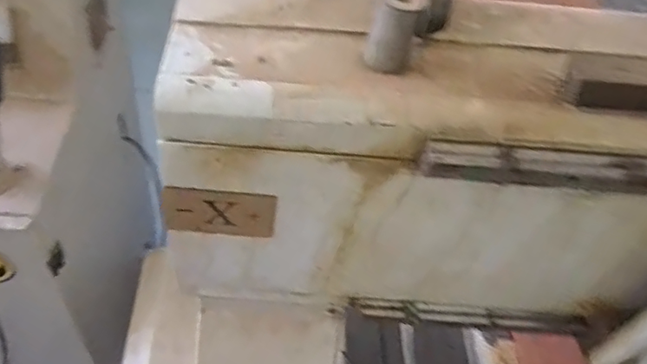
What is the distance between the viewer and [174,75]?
1.052ft

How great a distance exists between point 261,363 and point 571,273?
0.981 ft

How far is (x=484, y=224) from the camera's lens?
1.338 ft

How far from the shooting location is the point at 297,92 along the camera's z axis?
1.086 ft

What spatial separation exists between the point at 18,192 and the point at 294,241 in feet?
1.575

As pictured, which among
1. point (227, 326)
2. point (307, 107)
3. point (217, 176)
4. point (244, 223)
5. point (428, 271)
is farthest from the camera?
point (227, 326)

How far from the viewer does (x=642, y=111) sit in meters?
0.350

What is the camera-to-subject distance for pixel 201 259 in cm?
44.0

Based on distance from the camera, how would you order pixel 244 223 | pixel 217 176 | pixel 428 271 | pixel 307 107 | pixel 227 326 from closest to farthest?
pixel 307 107
pixel 217 176
pixel 244 223
pixel 428 271
pixel 227 326

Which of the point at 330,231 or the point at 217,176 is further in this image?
the point at 330,231

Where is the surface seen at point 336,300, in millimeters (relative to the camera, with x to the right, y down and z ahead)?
(11, 112, 500)

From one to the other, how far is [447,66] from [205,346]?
34.9 centimetres

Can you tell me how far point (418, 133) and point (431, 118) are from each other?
12 mm

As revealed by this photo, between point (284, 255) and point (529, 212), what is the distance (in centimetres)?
18.3

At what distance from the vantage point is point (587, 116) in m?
0.348

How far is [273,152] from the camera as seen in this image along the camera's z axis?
0.346 m

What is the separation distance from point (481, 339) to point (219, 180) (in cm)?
63.9

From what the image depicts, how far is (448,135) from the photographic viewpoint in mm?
338

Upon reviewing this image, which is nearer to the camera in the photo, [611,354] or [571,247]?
[571,247]

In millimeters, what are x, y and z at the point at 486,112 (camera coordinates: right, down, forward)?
(96, -41, 343)

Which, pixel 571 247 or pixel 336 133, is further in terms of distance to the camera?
pixel 571 247

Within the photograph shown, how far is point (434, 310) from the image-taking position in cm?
49.4

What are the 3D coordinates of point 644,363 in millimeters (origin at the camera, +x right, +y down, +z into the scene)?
(273, 158, 484)
